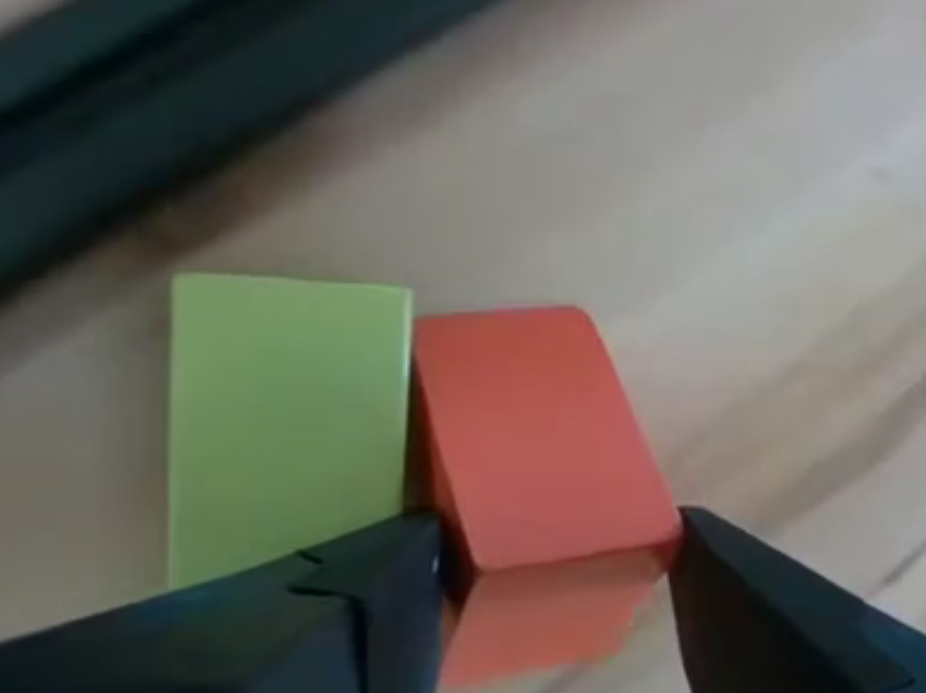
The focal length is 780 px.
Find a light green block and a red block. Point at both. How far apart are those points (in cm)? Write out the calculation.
Light green block: pixel (291, 430), depth ≈ 9.1 cm
Red block: pixel (528, 442), depth ≈ 9.9 cm
Gap in the image plane ≈ 2.8 cm
Depth gap = 9.9 − 9.1 = 0.8 cm
Total distance = √(gap in the image plane² + depth gap²) = √(2.8² + 0.8²) = 2.9 cm
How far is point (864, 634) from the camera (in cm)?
6.9
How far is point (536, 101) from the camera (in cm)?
11.1
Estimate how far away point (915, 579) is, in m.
0.145
